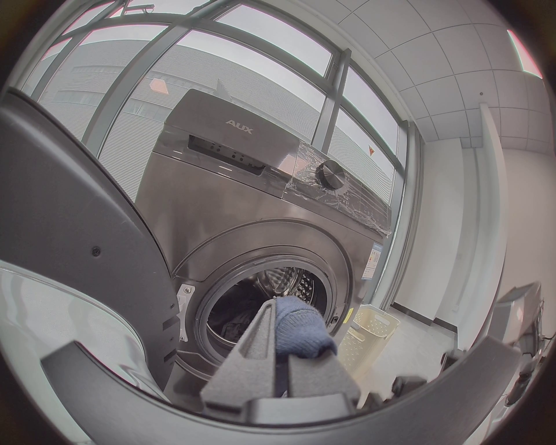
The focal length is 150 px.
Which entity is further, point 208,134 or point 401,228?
point 401,228

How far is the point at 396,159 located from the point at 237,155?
8.050ft

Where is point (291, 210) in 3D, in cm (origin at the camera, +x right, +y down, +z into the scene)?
(2.5, -1.8, 25.9)

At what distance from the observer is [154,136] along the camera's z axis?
694mm

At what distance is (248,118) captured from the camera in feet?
0.689

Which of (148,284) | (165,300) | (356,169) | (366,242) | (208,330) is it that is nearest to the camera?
(148,284)

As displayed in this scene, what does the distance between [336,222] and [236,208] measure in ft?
0.666

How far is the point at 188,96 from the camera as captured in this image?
0.551 ft

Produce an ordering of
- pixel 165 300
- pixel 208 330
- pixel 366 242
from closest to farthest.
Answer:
pixel 165 300
pixel 208 330
pixel 366 242

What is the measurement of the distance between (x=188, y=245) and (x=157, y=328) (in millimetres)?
122

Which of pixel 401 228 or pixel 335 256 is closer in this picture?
pixel 335 256

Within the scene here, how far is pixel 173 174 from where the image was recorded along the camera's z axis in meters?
0.182

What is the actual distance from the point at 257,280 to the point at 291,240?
0.367 metres

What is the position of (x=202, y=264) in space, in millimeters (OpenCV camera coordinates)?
(-118, 70, 219)

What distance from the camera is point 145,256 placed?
0.108 metres

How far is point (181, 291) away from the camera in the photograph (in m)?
0.208

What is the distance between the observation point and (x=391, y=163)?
5.759 feet

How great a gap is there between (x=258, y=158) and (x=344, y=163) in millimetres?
1356

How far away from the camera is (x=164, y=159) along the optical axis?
0.173 meters

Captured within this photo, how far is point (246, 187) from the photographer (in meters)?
0.223

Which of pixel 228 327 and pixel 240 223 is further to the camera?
pixel 228 327

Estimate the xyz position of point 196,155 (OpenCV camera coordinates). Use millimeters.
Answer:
(-115, -93, 190)

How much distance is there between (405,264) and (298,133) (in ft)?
7.238
